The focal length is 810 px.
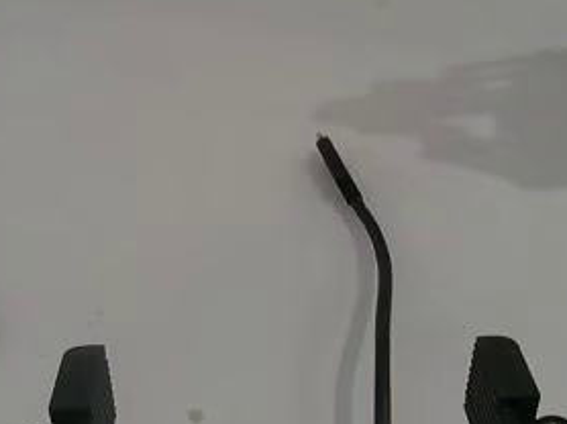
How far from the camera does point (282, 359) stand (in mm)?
278

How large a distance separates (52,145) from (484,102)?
0.673 ft

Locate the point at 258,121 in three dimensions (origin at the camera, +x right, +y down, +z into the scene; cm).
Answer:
(-1.2, -4.2, 38.9)

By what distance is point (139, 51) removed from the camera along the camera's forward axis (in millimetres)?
453

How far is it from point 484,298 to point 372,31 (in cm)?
19.5

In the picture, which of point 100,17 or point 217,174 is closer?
point 217,174

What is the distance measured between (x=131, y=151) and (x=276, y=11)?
13.6 centimetres

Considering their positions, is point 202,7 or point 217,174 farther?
point 202,7

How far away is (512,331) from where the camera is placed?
10.76 inches

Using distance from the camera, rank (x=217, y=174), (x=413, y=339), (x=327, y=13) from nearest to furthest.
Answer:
(x=413, y=339) → (x=217, y=174) → (x=327, y=13)

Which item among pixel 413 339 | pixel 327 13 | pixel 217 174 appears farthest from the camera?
pixel 327 13

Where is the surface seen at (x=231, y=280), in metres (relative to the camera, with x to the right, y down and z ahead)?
(-0.020, 0.027, 0.310)

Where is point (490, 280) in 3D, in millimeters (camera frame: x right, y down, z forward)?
(75, 25, 292)

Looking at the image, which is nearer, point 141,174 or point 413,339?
point 413,339

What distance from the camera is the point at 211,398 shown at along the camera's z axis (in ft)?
0.883

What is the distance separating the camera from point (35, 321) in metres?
0.309

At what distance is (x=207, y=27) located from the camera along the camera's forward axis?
18.30 inches

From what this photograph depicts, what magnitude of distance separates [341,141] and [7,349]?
16.9 cm

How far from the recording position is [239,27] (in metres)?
0.460

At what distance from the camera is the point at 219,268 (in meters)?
0.316

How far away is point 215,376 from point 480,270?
10.5 centimetres

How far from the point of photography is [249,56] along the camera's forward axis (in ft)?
1.428

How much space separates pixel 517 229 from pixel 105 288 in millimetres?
162
